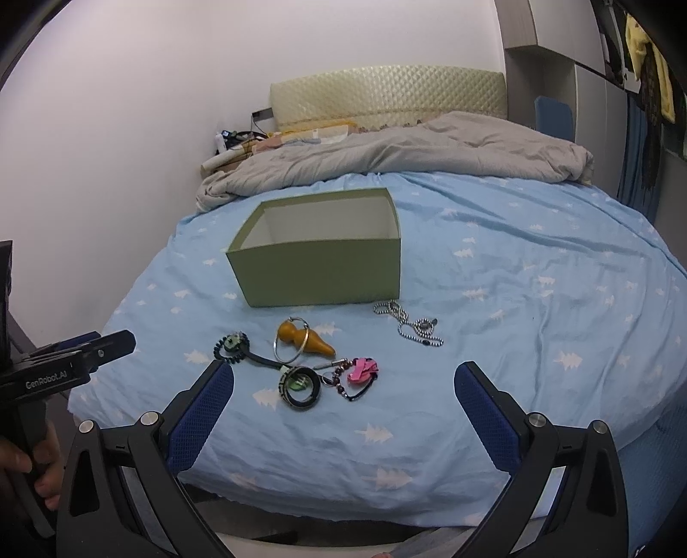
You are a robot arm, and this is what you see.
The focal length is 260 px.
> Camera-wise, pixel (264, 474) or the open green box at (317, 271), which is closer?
pixel (264, 474)
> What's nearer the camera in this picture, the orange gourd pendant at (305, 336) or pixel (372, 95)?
orange gourd pendant at (305, 336)
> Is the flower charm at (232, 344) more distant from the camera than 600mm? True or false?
false
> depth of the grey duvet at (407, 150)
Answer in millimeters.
761
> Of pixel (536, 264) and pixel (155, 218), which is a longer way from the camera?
pixel (155, 218)
